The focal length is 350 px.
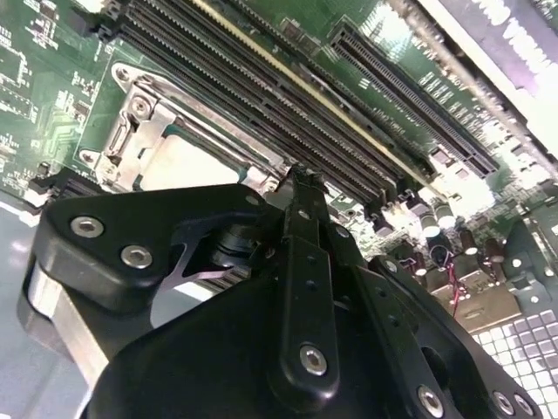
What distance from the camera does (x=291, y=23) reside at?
124 millimetres

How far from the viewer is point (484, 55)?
6.1 centimetres

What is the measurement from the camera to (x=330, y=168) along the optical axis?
16.3cm

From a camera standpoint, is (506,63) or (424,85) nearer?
(506,63)

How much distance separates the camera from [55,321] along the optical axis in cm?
7.3

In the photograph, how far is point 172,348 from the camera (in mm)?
60

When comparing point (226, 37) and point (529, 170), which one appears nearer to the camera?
point (226, 37)

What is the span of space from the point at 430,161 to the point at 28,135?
19.6cm

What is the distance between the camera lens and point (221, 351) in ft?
0.211

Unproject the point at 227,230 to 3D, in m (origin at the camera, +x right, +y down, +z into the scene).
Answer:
(-0.015, 0.007, 0.105)

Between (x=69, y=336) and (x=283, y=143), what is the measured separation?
11.3 centimetres

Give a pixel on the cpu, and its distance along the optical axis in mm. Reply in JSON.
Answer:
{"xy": [187, 161], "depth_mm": 162}

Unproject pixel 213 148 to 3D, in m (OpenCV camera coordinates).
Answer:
(-0.029, -0.027, 0.159)

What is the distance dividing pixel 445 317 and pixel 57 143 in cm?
18.8

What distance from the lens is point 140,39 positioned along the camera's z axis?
131mm

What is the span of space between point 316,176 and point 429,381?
9.8 cm

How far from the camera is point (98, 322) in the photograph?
2.60 inches
